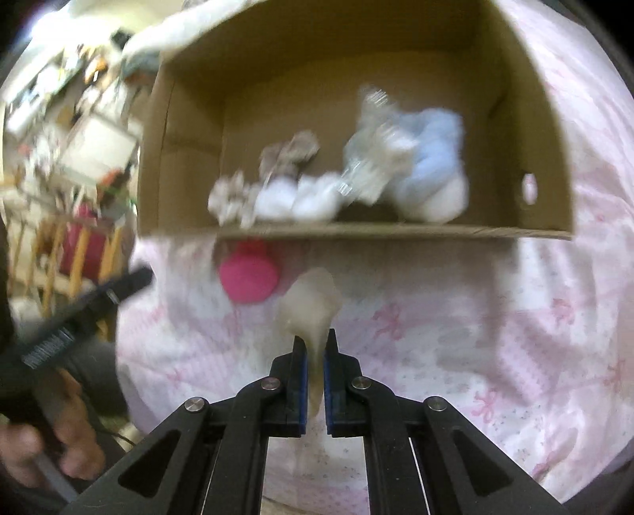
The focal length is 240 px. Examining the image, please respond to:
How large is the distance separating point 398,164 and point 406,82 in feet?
0.42

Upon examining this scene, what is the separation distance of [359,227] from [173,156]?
194mm

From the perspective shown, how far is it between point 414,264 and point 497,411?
119mm

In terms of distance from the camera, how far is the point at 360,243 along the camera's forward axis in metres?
0.17

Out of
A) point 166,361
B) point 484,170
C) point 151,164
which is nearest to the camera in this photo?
point 484,170

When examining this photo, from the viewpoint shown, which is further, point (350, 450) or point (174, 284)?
point (174, 284)

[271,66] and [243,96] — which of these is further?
[243,96]

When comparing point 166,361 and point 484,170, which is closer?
point 484,170

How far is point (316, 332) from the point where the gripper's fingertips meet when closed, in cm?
1.7

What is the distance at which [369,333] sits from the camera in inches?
5.96

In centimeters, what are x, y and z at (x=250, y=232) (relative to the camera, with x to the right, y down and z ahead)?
(-3.2, -2.1, 11.9)

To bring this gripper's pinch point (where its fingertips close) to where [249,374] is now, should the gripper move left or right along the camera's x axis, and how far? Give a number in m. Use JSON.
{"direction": "left", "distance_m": 0.055}

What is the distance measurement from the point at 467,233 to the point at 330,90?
0.19 metres

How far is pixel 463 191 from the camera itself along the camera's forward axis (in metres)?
0.12

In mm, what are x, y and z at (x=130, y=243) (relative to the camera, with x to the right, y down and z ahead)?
(-1192, -204, 1241)

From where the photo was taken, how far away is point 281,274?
18.9cm

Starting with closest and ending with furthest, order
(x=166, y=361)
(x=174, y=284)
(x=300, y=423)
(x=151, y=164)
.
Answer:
(x=300, y=423)
(x=151, y=164)
(x=166, y=361)
(x=174, y=284)

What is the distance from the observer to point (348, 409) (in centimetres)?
7.0

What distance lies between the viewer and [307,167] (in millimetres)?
196

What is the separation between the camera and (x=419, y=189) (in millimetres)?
116

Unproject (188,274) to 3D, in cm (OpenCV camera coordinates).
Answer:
(-13.0, 0.0, 22.7)

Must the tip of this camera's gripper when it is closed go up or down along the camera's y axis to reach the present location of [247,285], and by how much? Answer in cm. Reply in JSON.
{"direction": "up", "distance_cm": 2.8}

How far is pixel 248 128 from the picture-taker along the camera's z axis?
0.714ft

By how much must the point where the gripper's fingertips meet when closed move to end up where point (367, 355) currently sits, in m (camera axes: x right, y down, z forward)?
(0.032, 0.016, 0.019)

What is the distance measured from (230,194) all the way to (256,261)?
0.08 m

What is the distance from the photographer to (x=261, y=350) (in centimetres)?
18.6

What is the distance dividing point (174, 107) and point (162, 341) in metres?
0.24
